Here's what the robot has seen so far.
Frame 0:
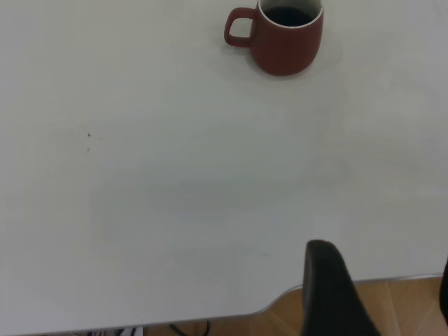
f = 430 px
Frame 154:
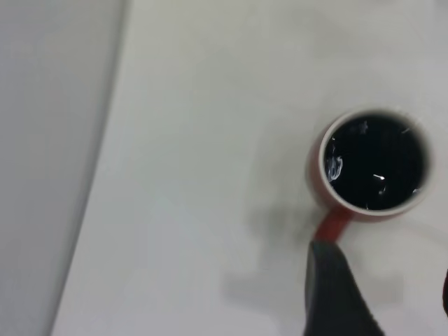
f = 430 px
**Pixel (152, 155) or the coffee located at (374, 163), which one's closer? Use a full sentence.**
Of the coffee located at (374, 163) and pixel (152, 155), nearest the camera position is the coffee located at (374, 163).

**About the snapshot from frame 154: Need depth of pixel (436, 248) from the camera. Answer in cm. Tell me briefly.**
Pixel (436, 248) is at a depth of 37.9 cm.

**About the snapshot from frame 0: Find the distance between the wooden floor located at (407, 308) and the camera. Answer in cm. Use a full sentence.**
From where the picture was taken, the wooden floor located at (407, 308) is about 131.2 cm away.

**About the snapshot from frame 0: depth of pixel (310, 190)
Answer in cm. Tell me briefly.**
Pixel (310, 190) appears at a camera distance of 50.8 cm.

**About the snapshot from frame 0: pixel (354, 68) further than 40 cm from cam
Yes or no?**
yes

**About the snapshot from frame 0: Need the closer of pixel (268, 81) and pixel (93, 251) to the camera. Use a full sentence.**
Of pixel (268, 81) and pixel (93, 251), the lower depth value goes to pixel (93, 251).

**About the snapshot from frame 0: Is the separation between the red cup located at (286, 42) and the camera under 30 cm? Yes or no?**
no

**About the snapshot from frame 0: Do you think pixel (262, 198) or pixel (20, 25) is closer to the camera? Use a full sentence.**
For pixel (262, 198) versus pixel (20, 25), closer to the camera is pixel (262, 198).

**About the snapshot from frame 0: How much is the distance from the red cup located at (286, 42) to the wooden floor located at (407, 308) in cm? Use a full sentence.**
A string stretched from the red cup located at (286, 42) to the wooden floor located at (407, 308) would measure 108.6 cm.

